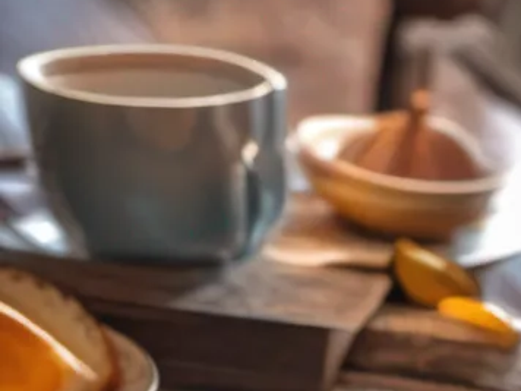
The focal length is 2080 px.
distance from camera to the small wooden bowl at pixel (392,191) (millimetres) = 824
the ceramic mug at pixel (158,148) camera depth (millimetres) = 756
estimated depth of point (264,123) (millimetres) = 776
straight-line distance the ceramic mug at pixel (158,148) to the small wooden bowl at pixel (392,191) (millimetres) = 110
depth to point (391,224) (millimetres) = 835
